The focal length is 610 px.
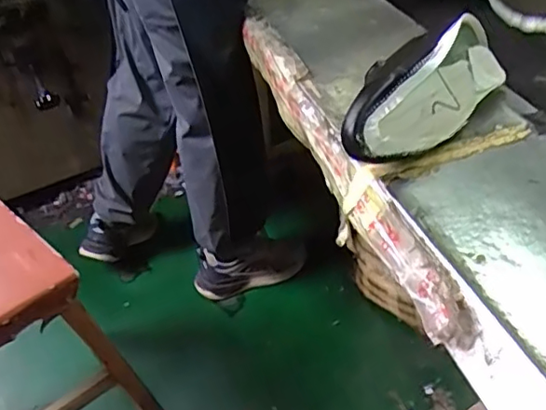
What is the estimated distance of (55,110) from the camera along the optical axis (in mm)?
1639

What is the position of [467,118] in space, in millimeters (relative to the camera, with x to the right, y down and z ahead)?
(220, -97, 689)

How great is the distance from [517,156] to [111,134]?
983 millimetres

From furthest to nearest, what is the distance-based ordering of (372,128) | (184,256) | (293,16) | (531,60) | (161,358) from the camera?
(184,256)
(161,358)
(293,16)
(531,60)
(372,128)

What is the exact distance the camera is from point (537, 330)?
47.1 centimetres

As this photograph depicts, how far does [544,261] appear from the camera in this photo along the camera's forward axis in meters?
0.527

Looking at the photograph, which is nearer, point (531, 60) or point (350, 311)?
point (531, 60)

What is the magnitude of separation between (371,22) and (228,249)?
2.110 ft

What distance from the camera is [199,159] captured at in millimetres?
1216

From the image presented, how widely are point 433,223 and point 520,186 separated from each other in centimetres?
10.6

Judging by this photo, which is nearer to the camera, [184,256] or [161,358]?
[161,358]

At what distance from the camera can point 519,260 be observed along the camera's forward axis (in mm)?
537

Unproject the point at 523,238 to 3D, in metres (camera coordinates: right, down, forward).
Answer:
(0.227, 0.030, 0.552)

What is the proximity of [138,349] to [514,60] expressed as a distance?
95.4 centimetres

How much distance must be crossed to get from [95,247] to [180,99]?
1.742ft

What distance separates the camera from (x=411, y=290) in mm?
551

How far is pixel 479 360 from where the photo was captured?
18.59 inches

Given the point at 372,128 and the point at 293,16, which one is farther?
the point at 293,16

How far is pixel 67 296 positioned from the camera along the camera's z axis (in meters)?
0.806

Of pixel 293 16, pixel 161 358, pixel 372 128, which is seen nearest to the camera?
pixel 372 128

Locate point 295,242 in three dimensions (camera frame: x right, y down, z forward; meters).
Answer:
(0.055, 0.091, 1.461)

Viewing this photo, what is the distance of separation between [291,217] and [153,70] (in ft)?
1.491

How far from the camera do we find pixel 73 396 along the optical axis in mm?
990
